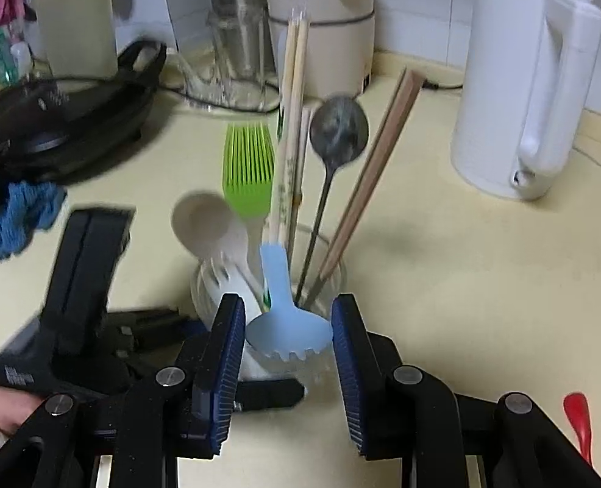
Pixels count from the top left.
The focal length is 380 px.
Question: how far is the spot at 7,289 from the spot at 439,0 in real life
Use centimeters.
Answer: 72.4 cm

Question: Checking: how far is the spot at 376,9 from my camera right now? Use centimeters.
Answer: 54.2 cm

Question: Compute the depth of the spot at 7,289 in camera coordinates. Use centimeters.
Answer: 32.7 cm

Question: What distance separates the spot at 344,115 from the camera? Use centimeters.
Answer: 16.5 cm

Question: How far back from the lens is the spot at 178,194? Use centimeters.
Answer: 41.9 cm

